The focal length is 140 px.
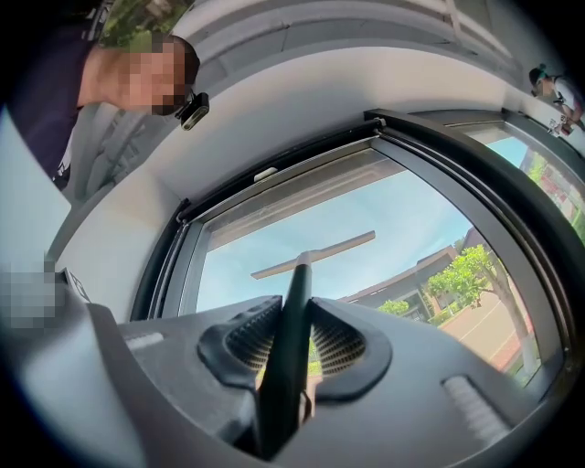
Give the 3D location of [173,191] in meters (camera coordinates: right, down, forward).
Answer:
(-0.539, -0.177, 0.494)

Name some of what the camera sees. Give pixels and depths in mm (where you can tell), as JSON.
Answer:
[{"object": "squeegee handle", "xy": [288, 347], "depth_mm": 74}, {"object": "blade", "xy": [315, 254]}]

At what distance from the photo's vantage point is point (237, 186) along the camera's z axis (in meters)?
0.404

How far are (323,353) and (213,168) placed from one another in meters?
0.615

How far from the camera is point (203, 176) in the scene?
1.598 ft

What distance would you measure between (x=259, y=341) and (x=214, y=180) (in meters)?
0.601

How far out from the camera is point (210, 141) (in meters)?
0.398

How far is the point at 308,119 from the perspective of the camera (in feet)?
1.331

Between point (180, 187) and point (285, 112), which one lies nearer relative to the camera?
point (285, 112)

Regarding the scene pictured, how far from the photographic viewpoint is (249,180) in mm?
397

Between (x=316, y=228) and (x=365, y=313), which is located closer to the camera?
(x=365, y=313)

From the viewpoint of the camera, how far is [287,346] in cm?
7.5

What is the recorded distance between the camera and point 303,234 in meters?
0.375

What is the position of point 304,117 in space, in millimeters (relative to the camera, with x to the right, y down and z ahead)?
(38, -392, 401)

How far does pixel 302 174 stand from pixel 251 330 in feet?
1.593

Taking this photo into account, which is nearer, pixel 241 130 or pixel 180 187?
pixel 241 130

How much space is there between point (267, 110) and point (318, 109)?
17.4 cm

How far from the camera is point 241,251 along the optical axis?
0.434 metres
